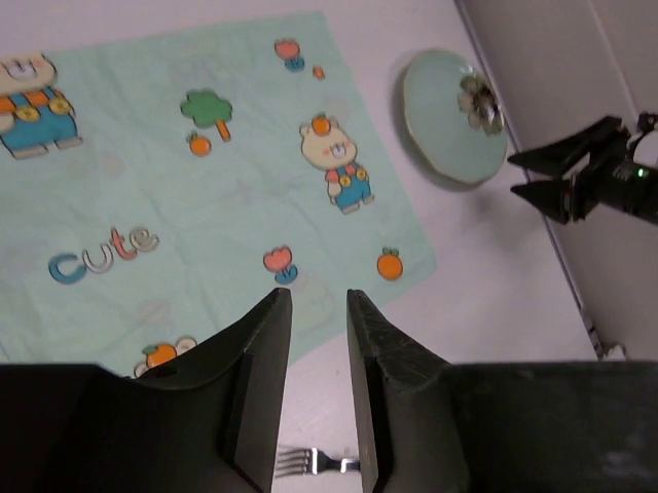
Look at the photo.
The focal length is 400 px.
How far must the jaws travel forward to reach the level of the cloth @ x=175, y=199? About 198 mm
By how much, and which way, is the cloth off to the side of the gripper? Left 142 mm
